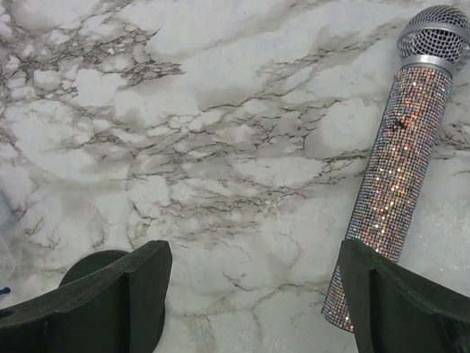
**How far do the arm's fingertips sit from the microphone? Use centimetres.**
roughly 18.8 centimetres

